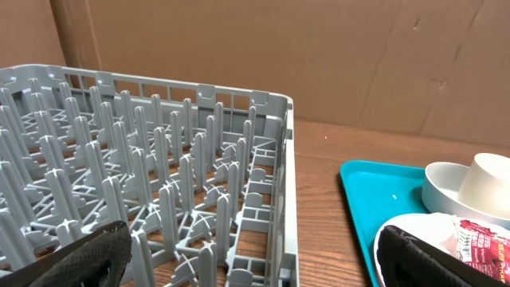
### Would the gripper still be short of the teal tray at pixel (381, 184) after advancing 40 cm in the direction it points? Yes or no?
no

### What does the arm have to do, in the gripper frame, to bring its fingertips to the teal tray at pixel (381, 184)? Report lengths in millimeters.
You'd move 203 mm right, 169 mm down and 275 mm forward.

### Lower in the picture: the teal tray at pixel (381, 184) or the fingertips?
In the picture, the fingertips appear lower than the teal tray at pixel (381, 184).

